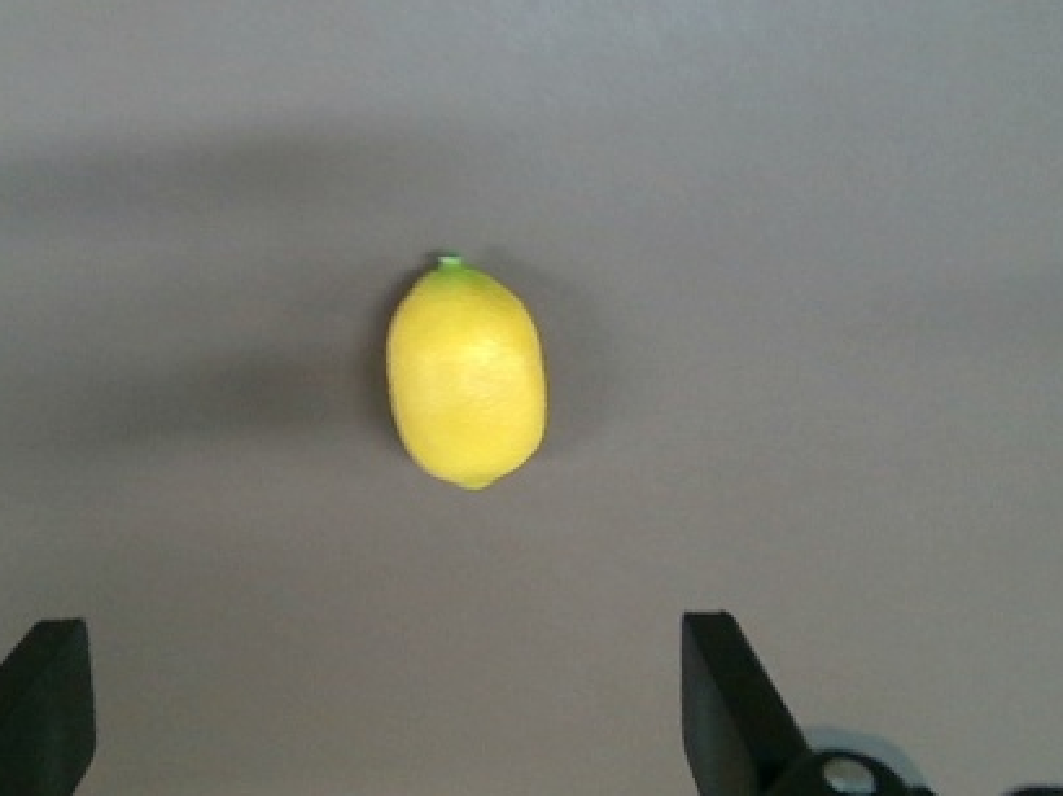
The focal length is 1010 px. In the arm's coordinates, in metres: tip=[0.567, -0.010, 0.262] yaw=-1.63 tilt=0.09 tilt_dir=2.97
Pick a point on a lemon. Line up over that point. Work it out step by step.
Lemon: pixel (462, 343)
Spot straight below the gripper: (426, 299)
Gap right in the picture: about 0.014 m
Gap up in the picture: about -0.014 m
Picture right, in the arm's axes = (cos(yaw), sin(yaw)) = (cos(-1.63), sin(-1.63)) = (-0.059, -0.998)
Picture up, in the arm's axes = (-sin(yaw), cos(yaw)) = (0.998, -0.059)
Move = gap right * picture right + gap up * picture up = 0.014 * (-0.059, -0.998) + (-0.014) * (0.998, -0.059) = (-0.015, -0.013) m
New position = tip + move = (0.567, -0.010) + (-0.015, -0.013) = (0.552, -0.023) m
Length of the move = sqrt((-0.015)^2 + (-0.013)^2) = 0.01985 m
Lined up to begin with (within 0.02 m)? 0.01985 < 0.02, so yes
